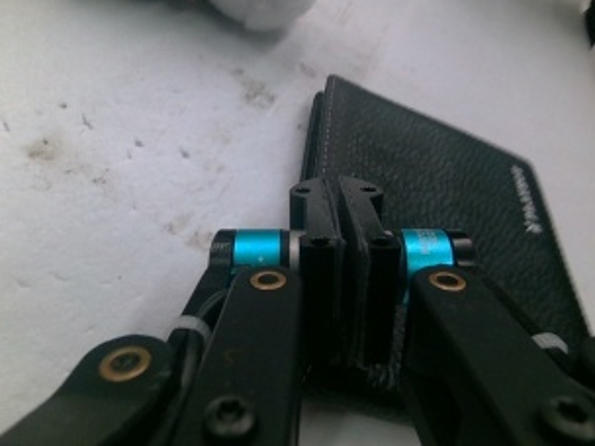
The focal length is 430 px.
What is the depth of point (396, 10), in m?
0.24
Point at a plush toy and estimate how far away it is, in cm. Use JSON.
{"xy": [263, 0], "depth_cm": 16.1}
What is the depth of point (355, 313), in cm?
8.4
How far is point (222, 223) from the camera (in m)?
0.12
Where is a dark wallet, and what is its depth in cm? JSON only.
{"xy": [457, 184], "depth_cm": 15.6}
